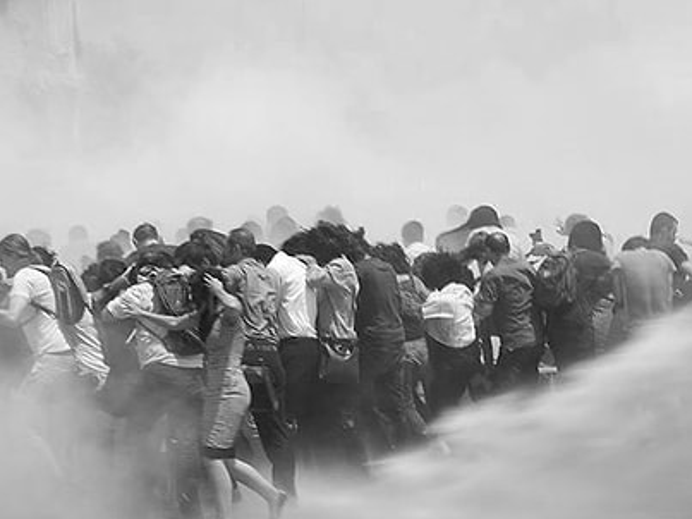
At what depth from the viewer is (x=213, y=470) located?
26.8 feet

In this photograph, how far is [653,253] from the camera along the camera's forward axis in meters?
10.2

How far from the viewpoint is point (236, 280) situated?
8584 millimetres

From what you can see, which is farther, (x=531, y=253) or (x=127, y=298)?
(x=531, y=253)

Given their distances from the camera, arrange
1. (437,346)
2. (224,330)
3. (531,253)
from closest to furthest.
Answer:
(224,330) < (437,346) < (531,253)

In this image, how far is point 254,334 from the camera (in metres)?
8.84

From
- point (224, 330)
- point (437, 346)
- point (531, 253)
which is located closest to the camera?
point (224, 330)

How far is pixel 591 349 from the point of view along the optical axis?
1008cm

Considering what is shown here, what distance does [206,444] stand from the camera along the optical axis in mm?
8174

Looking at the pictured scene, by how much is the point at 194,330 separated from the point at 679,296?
3896 millimetres

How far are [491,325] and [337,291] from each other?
1313mm

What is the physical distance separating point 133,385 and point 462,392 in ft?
6.52

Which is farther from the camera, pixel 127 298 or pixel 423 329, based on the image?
pixel 423 329

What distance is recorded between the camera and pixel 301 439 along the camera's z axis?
9286mm

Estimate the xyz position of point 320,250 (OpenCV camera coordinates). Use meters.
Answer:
(-0.13, -0.05, 9.24)

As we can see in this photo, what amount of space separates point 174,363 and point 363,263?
4.44 ft

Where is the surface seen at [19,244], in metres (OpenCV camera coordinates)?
(-1.65, -0.07, 9.07)

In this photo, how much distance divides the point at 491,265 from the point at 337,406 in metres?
1.55

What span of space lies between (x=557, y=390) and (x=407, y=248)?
2953 millimetres

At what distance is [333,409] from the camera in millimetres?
9136

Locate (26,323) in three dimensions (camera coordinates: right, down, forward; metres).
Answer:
(-1.58, 0.32, 8.89)

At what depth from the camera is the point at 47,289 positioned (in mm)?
8896

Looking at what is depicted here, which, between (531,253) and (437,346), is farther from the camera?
(531,253)
